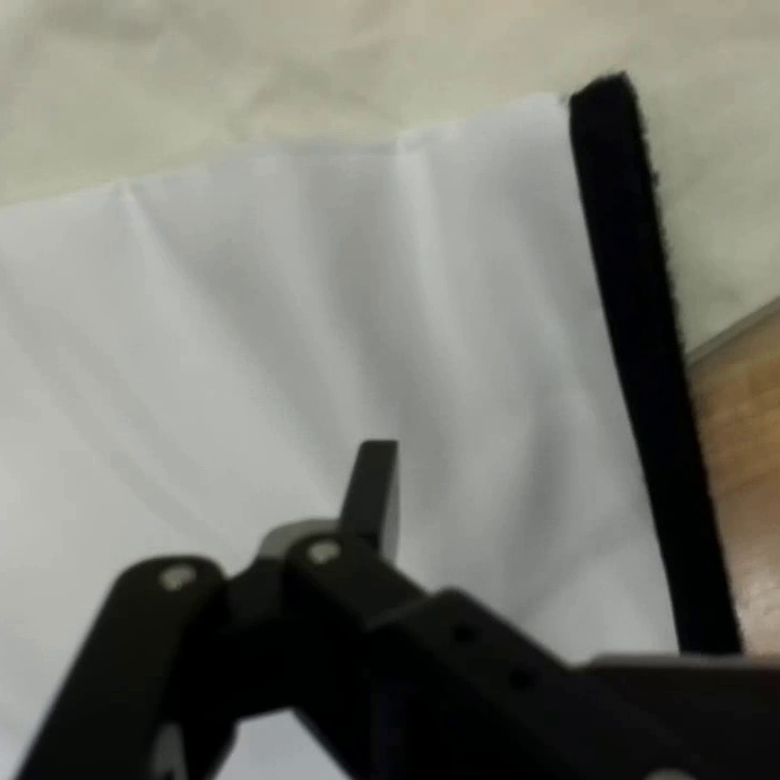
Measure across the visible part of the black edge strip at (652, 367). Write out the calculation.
Real size ≈ 1.5 cm
Endpoints: (618, 374), (684, 362)
Apparent size = sqrt((684 - 618)^2 + (374 - 362)^2) = 67 px
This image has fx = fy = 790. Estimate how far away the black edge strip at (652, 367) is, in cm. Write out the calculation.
Distance = focal length * real size / apparent size = 790 * 1.5 / 67 = 17.7 cm
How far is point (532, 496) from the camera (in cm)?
19.9
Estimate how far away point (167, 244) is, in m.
0.206
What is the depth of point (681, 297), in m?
0.182
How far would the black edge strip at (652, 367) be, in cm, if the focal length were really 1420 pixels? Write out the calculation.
Distance = focal length * real size / apparent size = 1420 * 1.5 / 67 = 31.8 cm
